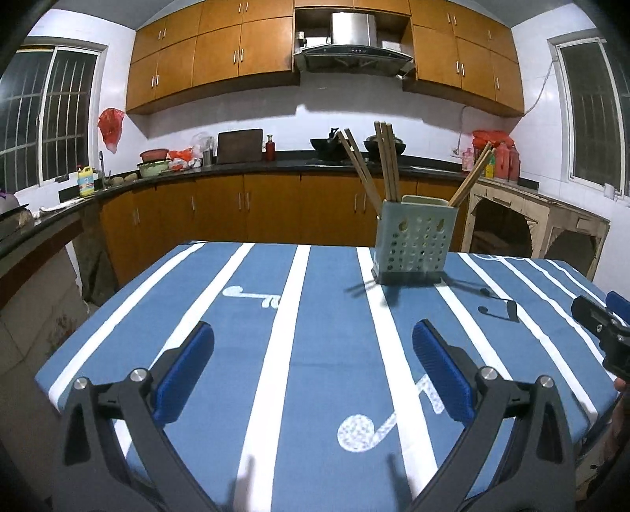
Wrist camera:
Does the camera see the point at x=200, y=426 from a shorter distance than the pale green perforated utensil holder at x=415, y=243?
Yep.
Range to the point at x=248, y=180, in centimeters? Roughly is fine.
147 centimeters.
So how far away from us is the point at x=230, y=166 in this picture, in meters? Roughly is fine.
1.61 meters.
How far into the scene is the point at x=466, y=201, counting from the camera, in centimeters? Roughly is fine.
140 centimeters.
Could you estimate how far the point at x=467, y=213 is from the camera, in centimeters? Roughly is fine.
143 centimeters.
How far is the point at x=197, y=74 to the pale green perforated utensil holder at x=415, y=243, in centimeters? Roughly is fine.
202 centimeters.
